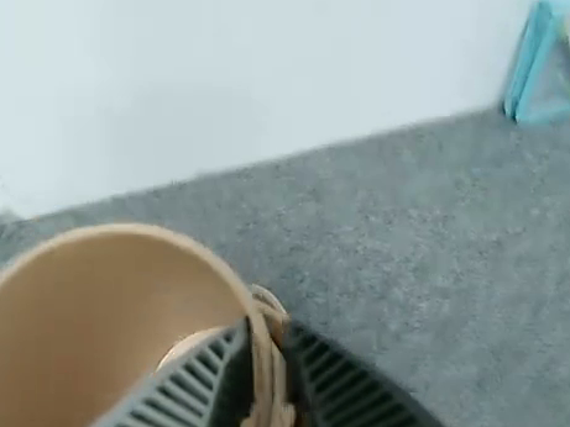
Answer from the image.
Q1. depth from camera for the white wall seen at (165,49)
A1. roughly 41 centimetres

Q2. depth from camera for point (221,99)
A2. roughly 45 centimetres

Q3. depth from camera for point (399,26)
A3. roughly 47 centimetres

